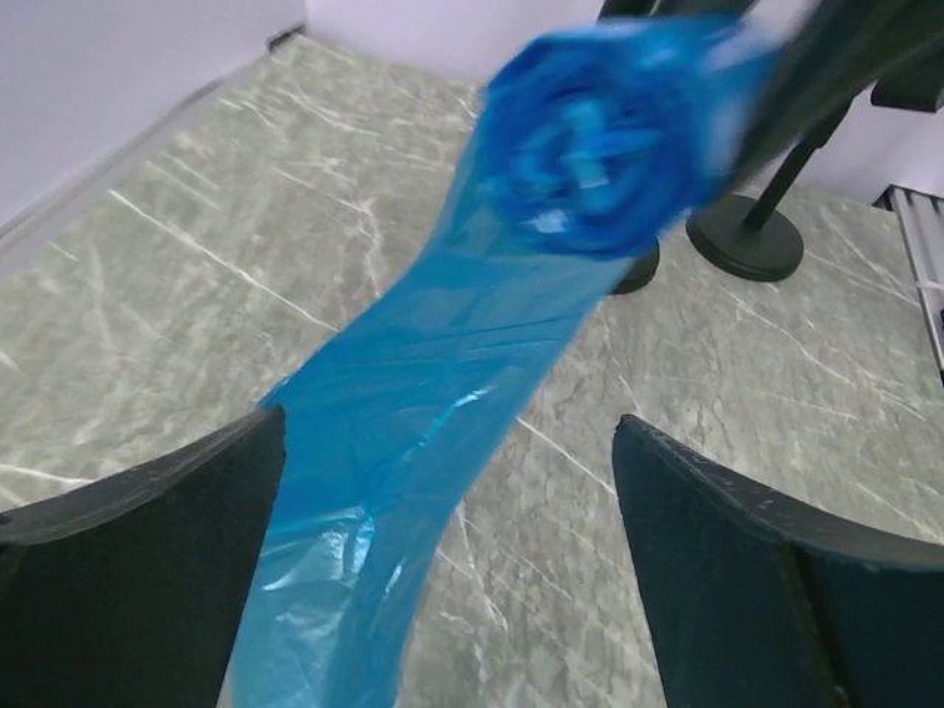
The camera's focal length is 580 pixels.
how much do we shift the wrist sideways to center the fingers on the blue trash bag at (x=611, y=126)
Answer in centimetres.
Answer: The lateral shift required before the jaws line up with the blue trash bag is 2.2 cm to the right.
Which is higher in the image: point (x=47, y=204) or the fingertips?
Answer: In the image, point (x=47, y=204) appears higher than the fingertips.
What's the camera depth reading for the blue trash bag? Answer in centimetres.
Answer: The z-distance from the camera to the blue trash bag is 6.5 cm.
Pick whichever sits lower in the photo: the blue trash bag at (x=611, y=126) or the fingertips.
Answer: The fingertips are lower in the photo.
